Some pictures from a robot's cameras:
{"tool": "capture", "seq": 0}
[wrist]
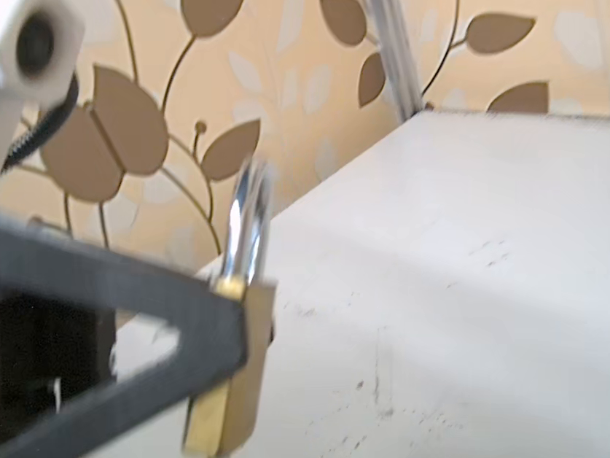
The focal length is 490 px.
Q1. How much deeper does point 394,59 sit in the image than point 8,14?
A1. around 68.2 centimetres

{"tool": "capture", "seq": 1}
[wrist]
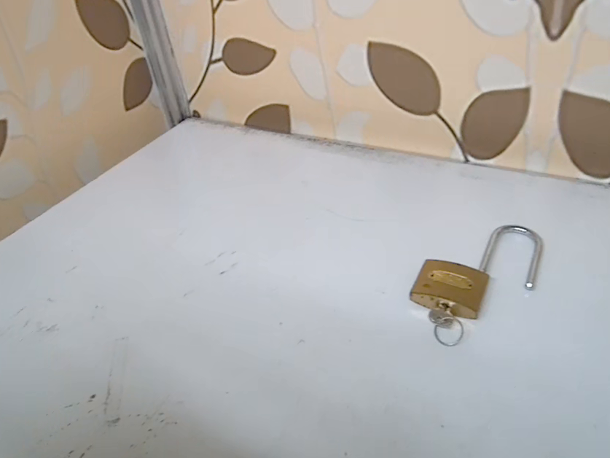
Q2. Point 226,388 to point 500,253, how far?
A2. around 27.6 centimetres

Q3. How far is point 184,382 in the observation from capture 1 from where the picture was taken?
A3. around 40.0 centimetres

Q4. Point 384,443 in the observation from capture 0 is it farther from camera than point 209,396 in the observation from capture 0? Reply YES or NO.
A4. YES

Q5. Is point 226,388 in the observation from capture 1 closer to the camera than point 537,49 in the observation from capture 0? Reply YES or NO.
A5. YES

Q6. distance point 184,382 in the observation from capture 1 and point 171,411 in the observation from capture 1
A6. around 2.6 centimetres

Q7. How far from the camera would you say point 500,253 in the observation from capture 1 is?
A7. around 46.5 centimetres

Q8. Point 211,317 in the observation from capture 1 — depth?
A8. around 45.4 centimetres

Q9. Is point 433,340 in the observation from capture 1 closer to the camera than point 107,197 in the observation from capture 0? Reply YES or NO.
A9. YES

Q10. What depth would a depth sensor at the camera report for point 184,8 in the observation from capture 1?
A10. around 76.6 centimetres

